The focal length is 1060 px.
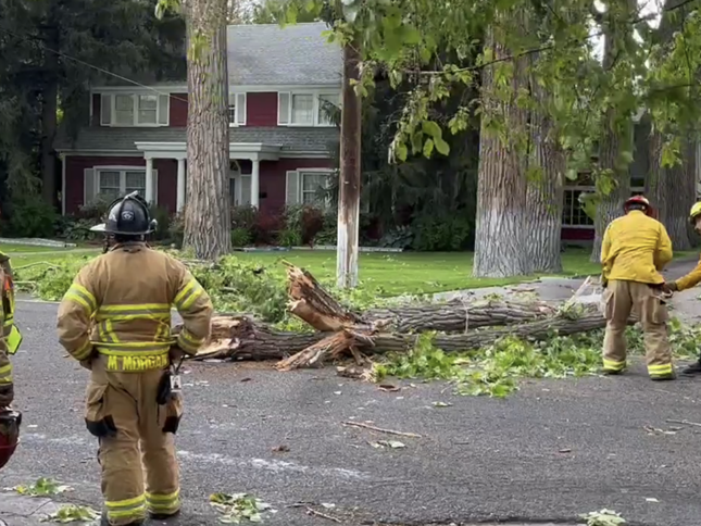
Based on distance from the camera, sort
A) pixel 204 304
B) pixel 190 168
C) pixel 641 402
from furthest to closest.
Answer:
1. pixel 190 168
2. pixel 641 402
3. pixel 204 304

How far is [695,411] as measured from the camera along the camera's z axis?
8910 mm

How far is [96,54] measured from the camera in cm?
3824

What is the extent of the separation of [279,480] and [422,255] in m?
26.3

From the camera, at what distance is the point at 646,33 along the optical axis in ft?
14.5

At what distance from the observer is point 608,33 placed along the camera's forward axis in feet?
14.9

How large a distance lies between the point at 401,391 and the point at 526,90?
182 inches

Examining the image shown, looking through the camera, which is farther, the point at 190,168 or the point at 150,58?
the point at 150,58

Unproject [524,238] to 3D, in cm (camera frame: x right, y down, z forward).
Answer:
(366, -52, 2245)

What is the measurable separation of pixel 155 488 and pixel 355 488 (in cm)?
135

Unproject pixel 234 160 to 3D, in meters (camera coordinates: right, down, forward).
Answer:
(-4.40, -3.89, 39.93)

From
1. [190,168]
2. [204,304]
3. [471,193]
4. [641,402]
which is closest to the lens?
[204,304]

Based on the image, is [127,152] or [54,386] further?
[127,152]

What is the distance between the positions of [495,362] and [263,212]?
28.4 meters

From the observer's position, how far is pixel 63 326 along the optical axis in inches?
209

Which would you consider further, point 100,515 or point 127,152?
point 127,152

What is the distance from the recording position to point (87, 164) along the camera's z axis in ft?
139

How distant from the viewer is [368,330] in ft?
35.5

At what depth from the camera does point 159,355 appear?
5490 millimetres

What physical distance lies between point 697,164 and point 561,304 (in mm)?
27920

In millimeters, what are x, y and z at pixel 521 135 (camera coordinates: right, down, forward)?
(823, -617, 5148)

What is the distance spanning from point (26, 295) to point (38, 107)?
24093 mm

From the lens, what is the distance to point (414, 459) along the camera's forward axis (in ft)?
23.7
